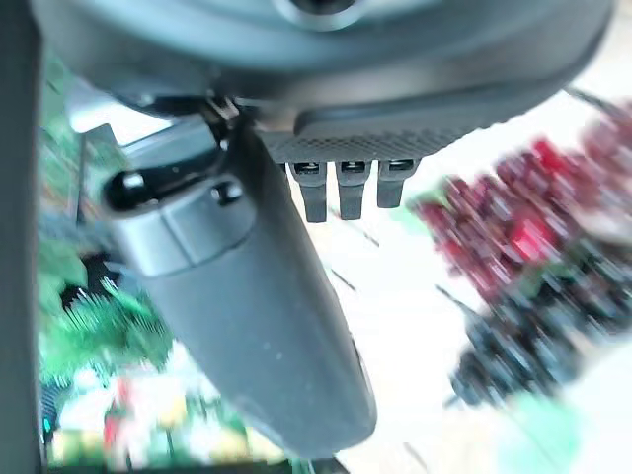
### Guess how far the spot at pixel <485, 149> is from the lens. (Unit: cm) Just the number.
24.1

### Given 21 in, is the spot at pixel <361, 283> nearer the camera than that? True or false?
True

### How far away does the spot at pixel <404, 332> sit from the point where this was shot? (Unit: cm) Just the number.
30.7

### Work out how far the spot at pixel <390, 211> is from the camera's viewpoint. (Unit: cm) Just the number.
30.1

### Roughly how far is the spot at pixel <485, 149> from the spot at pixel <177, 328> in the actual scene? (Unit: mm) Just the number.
264

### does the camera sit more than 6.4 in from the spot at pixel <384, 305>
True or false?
True

